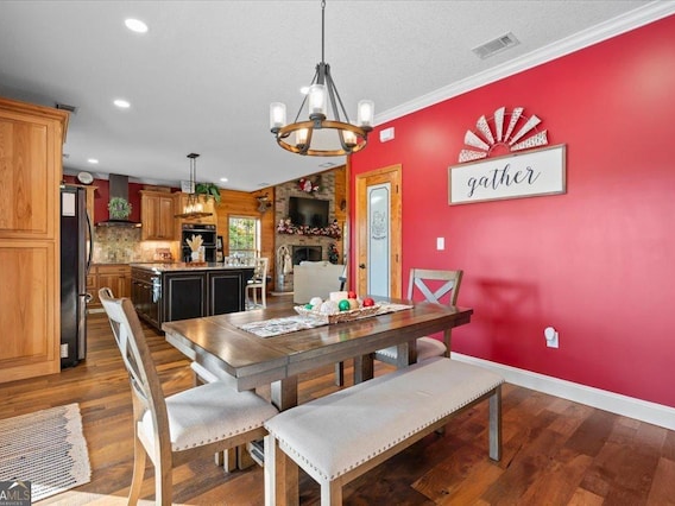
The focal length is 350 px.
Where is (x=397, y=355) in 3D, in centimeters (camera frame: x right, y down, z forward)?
(38, 66, 224)

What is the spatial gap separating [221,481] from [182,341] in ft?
2.51

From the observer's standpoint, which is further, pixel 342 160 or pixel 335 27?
pixel 342 160

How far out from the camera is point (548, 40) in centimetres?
265

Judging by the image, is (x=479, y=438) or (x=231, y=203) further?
(x=231, y=203)

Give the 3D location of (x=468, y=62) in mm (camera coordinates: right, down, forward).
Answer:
(1101, -1603, 2947)

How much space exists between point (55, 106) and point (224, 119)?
1.72 metres

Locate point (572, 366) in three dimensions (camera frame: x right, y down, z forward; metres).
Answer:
(1.80, 0.87, 2.69)

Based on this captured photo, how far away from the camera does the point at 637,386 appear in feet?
7.87

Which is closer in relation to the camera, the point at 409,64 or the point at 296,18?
the point at 296,18

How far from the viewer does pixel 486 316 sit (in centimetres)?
322

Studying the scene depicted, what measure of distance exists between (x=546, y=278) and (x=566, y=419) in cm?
104

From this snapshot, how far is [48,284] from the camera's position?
312 cm

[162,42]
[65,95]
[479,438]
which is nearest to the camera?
[479,438]

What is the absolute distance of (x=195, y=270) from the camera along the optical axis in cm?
465

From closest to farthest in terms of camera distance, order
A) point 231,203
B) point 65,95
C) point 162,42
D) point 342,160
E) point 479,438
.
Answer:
point 479,438, point 162,42, point 65,95, point 342,160, point 231,203

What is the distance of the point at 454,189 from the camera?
11.1 feet

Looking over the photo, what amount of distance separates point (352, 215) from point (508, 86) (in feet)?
7.14

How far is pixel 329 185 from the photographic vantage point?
10266 mm

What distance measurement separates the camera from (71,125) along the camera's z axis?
4364 millimetres

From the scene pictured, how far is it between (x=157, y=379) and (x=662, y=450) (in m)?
2.71

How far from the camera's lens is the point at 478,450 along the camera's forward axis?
200 cm

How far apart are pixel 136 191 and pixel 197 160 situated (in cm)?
234
